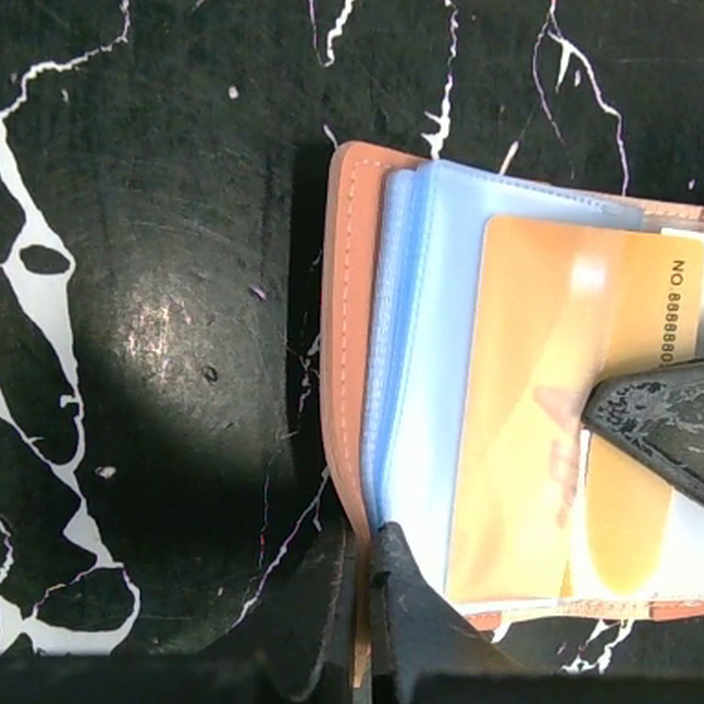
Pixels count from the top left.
How far off is the thin orange plastic credit card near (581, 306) from whoever took this picture?
(A) 159 millimetres
(B) 94 millimetres
Answer:
A
Does the direction the gripper faces take it within 20 millimetres of the thin orange plastic credit card?
(A) No
(B) Yes
Answer:
A
